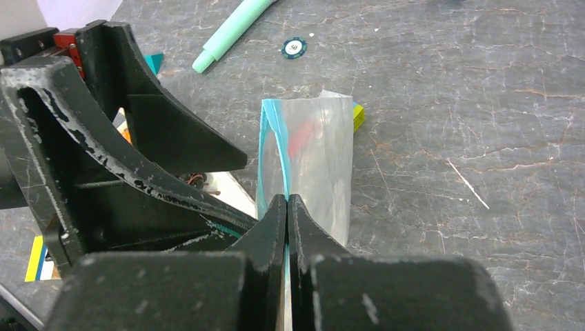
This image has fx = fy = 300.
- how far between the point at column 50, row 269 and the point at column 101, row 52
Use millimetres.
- Just about 416 millimetres.
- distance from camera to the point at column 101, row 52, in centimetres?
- Approximately 16.1 centimetres.
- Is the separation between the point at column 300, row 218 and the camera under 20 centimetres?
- yep
